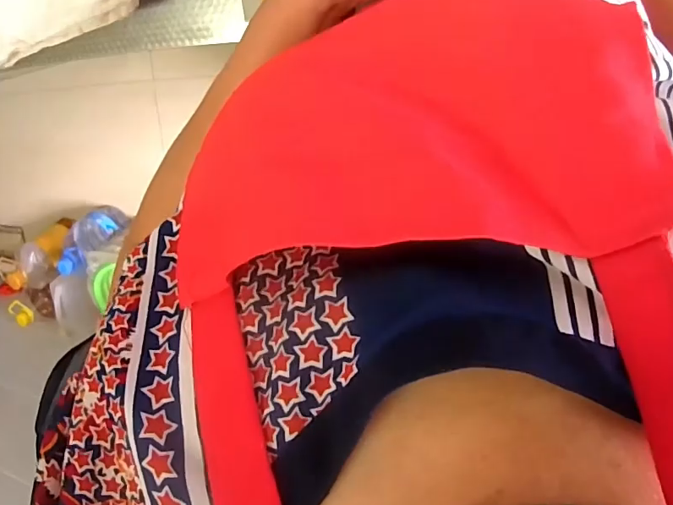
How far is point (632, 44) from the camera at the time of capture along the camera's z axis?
0.17 m

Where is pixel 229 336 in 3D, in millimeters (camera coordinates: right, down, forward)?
(-37, 30, 179)

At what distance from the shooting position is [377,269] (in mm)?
167

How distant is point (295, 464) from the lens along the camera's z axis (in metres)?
0.15

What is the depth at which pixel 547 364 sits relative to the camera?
0.410 ft

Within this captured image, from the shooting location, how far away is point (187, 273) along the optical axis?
0.21 meters

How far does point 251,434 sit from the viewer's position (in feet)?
0.52

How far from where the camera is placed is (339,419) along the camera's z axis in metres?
0.15

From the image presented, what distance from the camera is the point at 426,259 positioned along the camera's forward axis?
0.16 m

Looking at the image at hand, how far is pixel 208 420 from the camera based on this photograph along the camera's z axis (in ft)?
0.55
